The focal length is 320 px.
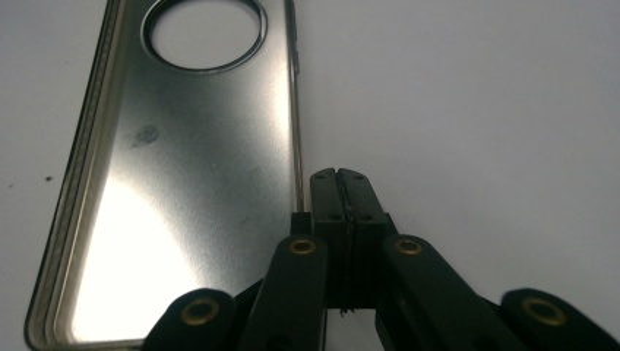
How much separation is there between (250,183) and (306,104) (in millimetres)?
45

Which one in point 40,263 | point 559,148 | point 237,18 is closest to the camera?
point 40,263

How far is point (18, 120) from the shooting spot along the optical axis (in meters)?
0.127

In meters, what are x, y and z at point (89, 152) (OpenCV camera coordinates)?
(-0.077, -0.008, 0.111)

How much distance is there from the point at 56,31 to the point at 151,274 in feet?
0.432

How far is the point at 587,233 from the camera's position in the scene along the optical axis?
114 millimetres

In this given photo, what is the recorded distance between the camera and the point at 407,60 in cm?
14.6

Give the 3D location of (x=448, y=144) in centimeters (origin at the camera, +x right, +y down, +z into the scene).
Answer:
(5.6, -1.3, 12.8)

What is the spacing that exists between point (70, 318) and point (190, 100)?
0.266 ft

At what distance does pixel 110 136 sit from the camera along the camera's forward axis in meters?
0.115

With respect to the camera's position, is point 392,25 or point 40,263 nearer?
point 40,263

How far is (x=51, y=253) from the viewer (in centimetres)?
9.9

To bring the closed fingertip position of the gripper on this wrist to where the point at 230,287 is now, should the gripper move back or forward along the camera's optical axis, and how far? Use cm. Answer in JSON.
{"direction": "back", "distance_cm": 1.8}

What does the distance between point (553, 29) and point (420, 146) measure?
10.4 cm

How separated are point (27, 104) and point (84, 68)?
0.087 ft

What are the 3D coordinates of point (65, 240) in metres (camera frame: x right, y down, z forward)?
(-0.076, 0.020, 0.098)

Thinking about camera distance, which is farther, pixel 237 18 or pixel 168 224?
pixel 237 18

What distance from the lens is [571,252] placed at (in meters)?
0.111

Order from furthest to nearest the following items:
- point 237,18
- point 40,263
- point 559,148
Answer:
point 237,18 > point 559,148 > point 40,263

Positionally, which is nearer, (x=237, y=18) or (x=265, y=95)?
(x=265, y=95)

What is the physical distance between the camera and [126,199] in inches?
4.12

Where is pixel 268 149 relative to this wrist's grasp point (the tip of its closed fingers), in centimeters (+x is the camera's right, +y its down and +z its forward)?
(-2.4, -1.6, 0.2)

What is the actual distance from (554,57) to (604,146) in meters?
0.049

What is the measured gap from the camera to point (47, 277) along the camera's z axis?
0.094 meters

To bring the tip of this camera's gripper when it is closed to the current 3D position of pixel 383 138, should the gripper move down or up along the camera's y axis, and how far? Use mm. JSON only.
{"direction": "up", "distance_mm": 21}

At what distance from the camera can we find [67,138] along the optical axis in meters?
0.124

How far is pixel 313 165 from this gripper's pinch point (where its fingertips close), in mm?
12
